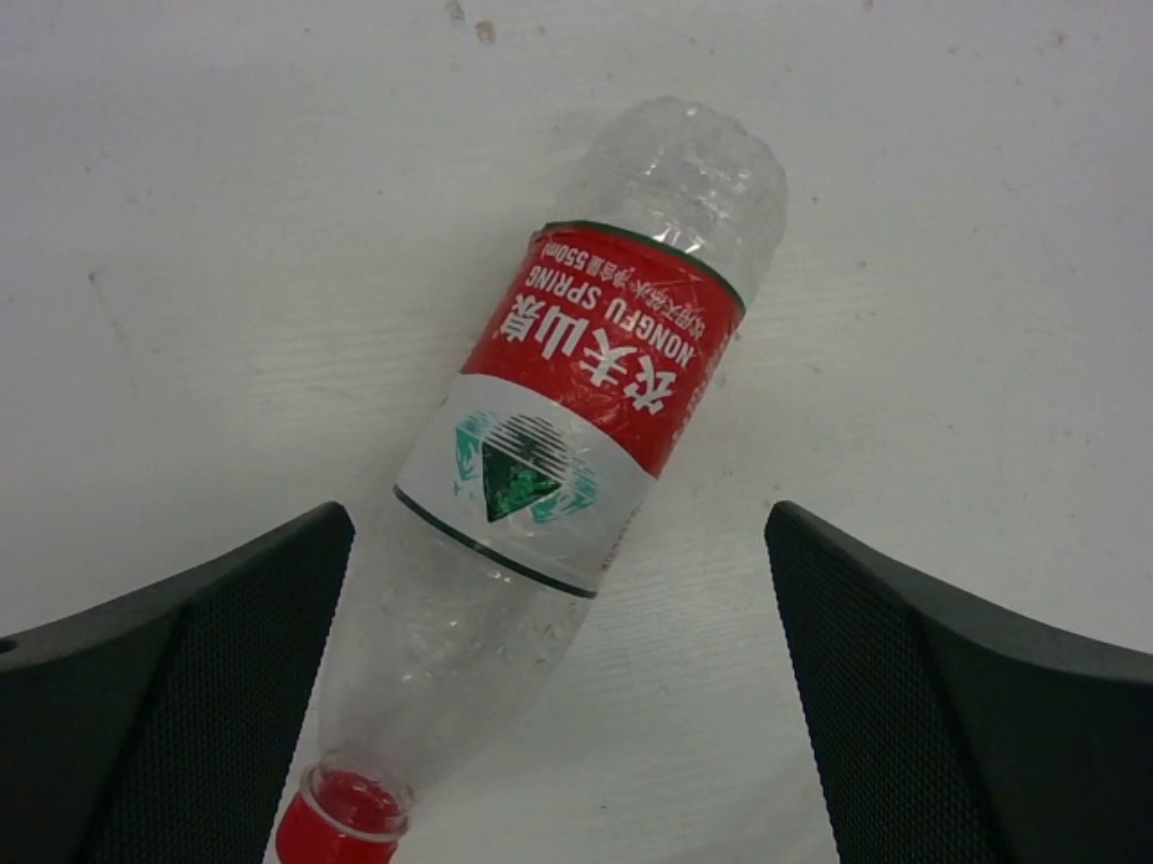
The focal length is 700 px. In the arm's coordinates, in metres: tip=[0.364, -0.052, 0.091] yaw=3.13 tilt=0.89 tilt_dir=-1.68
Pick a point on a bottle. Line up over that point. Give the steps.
Bottle: pixel (526, 477)
Going straight down, the gripper lands at: (542, 543)
Offset right in the image ≈ -0.004 m
Offset up in the image ≈ 0.016 m
Image right, in the arm's axes = (cos(yaw), sin(yaw)) = (cos(3.13), sin(3.13)) = (-1.000, 0.012)
Image up, in the arm's axes = (-sin(yaw), cos(yaw)) = (-0.012, -1.000)
Move = offset right × image right + offset up × image up = -0.004 × (-1.000, 0.012) + 0.016 × (-0.012, -1.000) = (0.004, -0.016) m
New position = tip + move = (0.364, -0.052) + (0.004, -0.016) = (0.368, -0.068) m
Distance to move = √(0.004² + (-0.016)²) = 0.016 m
Lined up to begin with (within 0.02 m)? 0.016 < 0.02, so yes
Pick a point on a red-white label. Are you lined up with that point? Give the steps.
Red-white label: pixel (609, 323)
Going straight down, the gripper lands at: (542, 543)
Offset right in the image ≈ 0.015 m
Offset up in the image ≈ 0.053 m
Image right, in the arm's axes = (cos(yaw), sin(yaw)) = (cos(3.13), sin(3.13)) = (-1.000, 0.012)
Image up, in the arm's axes = (-sin(yaw), cos(yaw)) = (-0.012, -1.000)
Move = offset right × image right + offset up × image up = 0.015 × (-1.000, 0.012) + 0.053 × (-0.012, -1.000) = (-0.016, -0.053) m
New position = tip + move = (0.364, -0.052) + (-0.016, -0.053) = (0.348, -0.105) m
Distance to move = √((-0.016)² + (-0.053)²) = 0.055 m
Lined up (within 0.02 m)? 0.055 ≥ 0.02, so no
